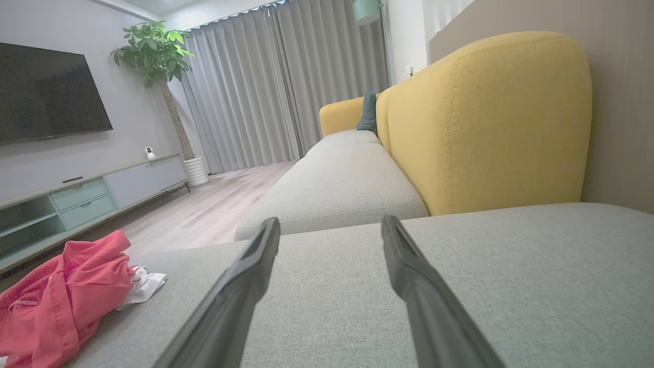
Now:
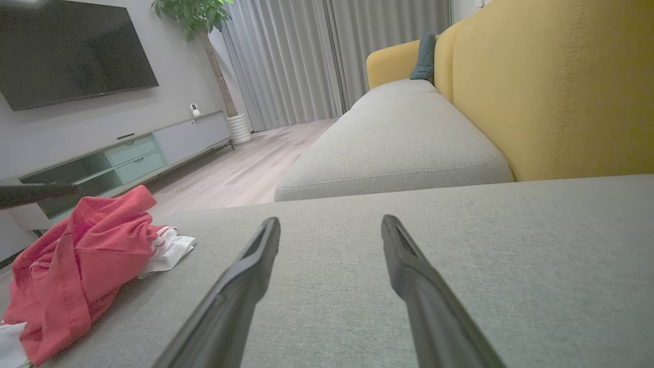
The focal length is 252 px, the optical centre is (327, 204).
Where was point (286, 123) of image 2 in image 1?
[244, 165]
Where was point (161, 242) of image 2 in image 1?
[138, 278]
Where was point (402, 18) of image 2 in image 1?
[349, 77]
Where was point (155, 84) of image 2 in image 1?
[109, 127]
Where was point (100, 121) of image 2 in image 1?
[45, 164]
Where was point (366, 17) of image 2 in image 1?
[318, 75]
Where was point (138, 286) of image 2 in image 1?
[117, 317]
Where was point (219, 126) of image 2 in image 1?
[175, 169]
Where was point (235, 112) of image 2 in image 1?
[192, 155]
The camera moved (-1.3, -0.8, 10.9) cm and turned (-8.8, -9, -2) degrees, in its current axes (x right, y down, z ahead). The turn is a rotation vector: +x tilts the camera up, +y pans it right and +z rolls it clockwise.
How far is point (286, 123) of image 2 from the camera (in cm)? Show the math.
Same point in image 1: (244, 165)
Lens distortion: small
Corrected for the turn = (244, 165) rotated by (8.8, 9, 2) degrees = (286, 124)
Shift in y = 124 - 123 = 1 px, too small to triangulate
Depth by eye ~ 398.6 cm
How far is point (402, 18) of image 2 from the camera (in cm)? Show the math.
Same point in image 1: (349, 77)
Lens distortion: small
Corrected for the turn = (349, 77) rotated by (8.8, 9, 2) degrees = (400, 21)
Shift in y = 21 - 18 = 3 px, too small to triangulate
Depth by eye ~ 299.3 cm
